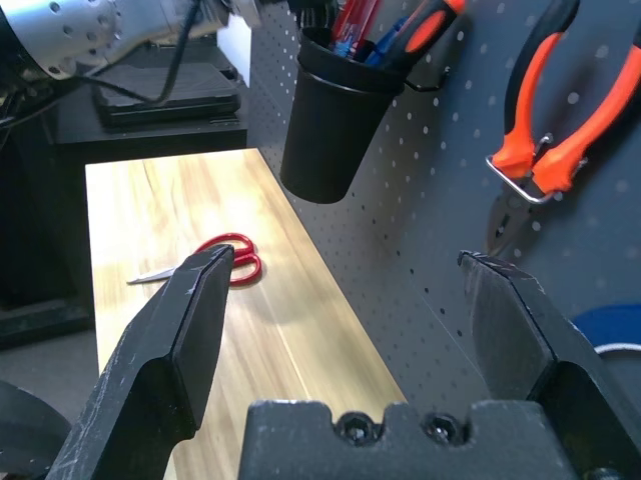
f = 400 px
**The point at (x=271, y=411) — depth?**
2.4 inches

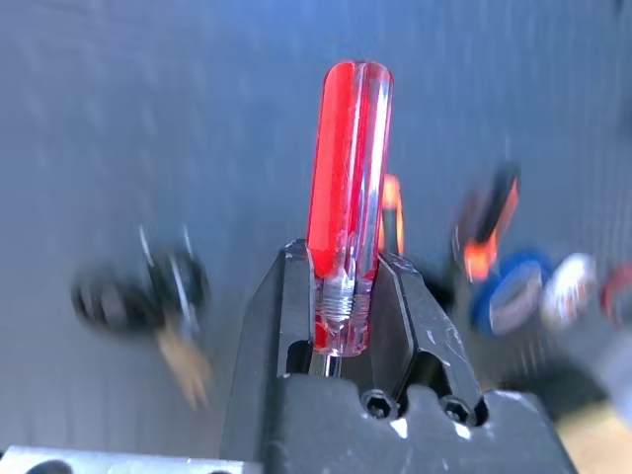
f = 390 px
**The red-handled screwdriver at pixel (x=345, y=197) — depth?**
4.7 inches

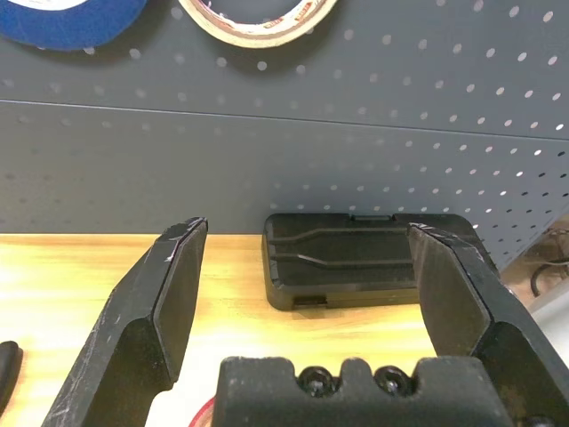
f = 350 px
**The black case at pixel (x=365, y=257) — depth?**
11.3 inches

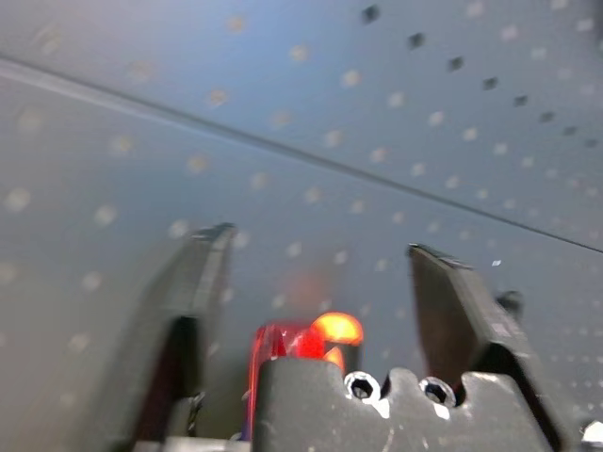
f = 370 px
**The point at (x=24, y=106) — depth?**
4.6 inches

